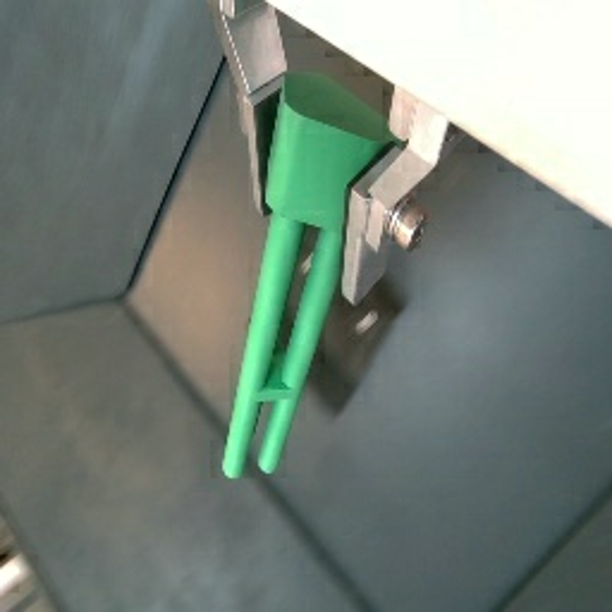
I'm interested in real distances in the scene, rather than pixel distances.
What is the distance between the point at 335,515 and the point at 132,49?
438mm

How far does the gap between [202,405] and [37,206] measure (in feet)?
0.847

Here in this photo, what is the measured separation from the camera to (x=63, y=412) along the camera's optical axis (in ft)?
1.428

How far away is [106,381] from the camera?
1.498 ft

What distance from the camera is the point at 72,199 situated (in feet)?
1.423

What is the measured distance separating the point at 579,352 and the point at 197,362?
0.400m

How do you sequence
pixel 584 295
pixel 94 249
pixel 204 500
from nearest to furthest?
pixel 584 295, pixel 204 500, pixel 94 249

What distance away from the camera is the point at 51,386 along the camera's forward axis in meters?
0.445

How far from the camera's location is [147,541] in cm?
39.7

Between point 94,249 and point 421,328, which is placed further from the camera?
point 94,249

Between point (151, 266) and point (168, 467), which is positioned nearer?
point (168, 467)

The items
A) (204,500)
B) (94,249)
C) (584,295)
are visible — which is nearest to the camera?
(584,295)

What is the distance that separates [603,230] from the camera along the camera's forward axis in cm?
31.0

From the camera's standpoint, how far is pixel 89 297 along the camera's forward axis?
486 mm

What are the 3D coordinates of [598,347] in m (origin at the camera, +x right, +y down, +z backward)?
(0.257, 0.027, -0.316)

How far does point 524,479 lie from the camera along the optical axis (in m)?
0.343

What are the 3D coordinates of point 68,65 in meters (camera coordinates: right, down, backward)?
(-0.240, -0.188, -0.384)

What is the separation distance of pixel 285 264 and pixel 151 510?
0.358 meters

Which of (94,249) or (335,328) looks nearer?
(335,328)

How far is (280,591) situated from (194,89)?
0.427 meters

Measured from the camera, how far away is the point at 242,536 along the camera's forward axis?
1.349 ft

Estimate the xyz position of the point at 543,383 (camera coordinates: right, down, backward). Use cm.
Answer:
(22.0, 5.2, -33.2)

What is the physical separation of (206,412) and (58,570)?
18.8 centimetres
